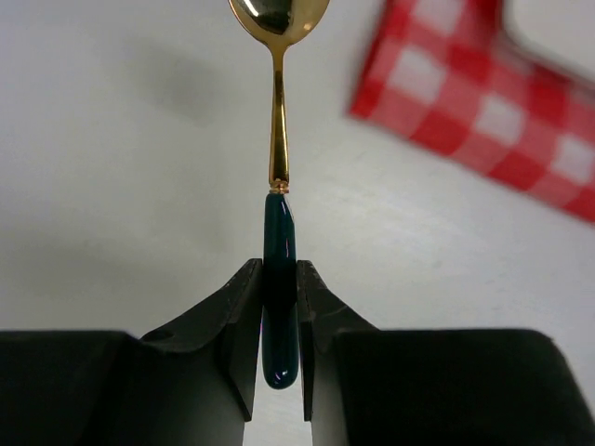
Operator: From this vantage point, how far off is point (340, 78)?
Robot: 0.241 m
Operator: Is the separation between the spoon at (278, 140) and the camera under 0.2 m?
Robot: yes
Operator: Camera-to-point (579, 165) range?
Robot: 0.249 m
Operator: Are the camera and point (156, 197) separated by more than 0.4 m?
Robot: no
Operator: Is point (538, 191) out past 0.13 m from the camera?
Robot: yes
